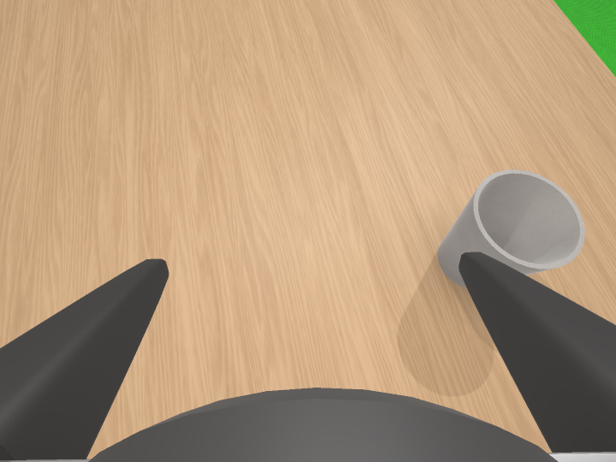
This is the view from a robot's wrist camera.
(1) distance left right from fingers to the cup?
Solution: 6.1 inches right
(2) For alignment with the spot at column 281, row 364, would you move the gripper left or right?
Solution: left
(3) Which side of the fingers is the spot at column 276, row 181 on, and how far over?
Solution: 1.2 inches left
(4) Is the spot at column 320, row 130 inside 21 inches of the manipulator's finger tips? (yes/no)
Solution: yes
